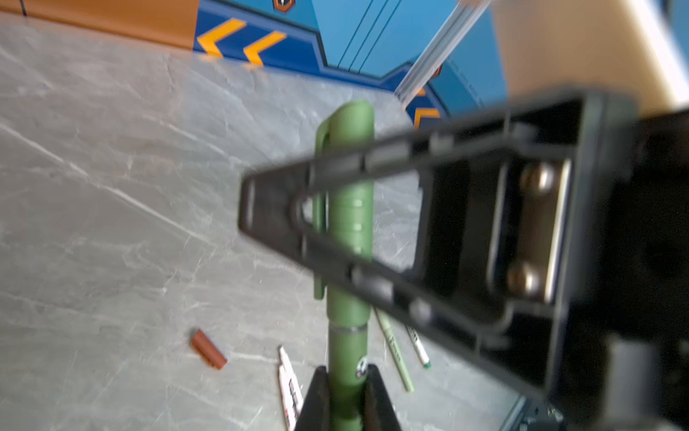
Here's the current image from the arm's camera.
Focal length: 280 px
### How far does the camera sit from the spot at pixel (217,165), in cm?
about 39.9 cm

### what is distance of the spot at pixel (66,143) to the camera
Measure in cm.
about 31.2 cm

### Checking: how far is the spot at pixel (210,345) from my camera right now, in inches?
about 11.1 in

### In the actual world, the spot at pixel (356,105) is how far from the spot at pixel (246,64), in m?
about 0.602 m

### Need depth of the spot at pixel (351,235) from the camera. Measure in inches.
about 2.9 in

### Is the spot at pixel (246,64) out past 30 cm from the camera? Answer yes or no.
yes

